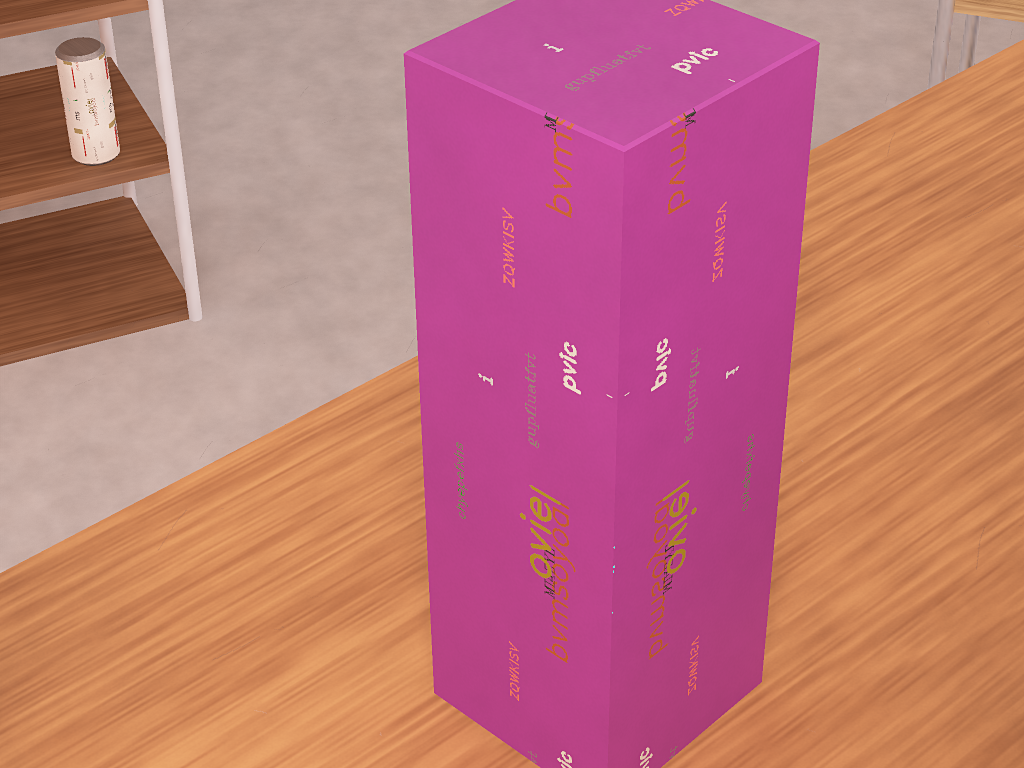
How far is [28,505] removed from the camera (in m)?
2.036

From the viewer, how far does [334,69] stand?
281.2 centimetres

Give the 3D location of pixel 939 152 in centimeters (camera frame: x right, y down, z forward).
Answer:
(17.8, -9.6, 81.9)

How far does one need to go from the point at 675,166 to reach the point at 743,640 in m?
0.174

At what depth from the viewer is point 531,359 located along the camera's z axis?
1.525 feet

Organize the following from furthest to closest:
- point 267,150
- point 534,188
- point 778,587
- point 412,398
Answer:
point 267,150, point 412,398, point 778,587, point 534,188

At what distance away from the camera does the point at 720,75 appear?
43.6 cm

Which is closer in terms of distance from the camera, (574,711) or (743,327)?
(743,327)

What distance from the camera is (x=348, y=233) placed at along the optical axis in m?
2.456

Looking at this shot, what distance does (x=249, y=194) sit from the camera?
2535mm

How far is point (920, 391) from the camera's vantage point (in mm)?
685

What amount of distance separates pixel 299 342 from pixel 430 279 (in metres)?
1.802

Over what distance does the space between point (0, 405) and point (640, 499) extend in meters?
1.802

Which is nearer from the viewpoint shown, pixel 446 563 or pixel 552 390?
pixel 552 390

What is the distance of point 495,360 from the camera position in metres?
0.475

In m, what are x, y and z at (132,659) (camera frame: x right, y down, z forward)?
(-0.112, 0.082, 0.583)

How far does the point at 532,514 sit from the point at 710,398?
0.177 ft

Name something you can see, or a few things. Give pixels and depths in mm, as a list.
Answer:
- box (604, 361): 446 mm
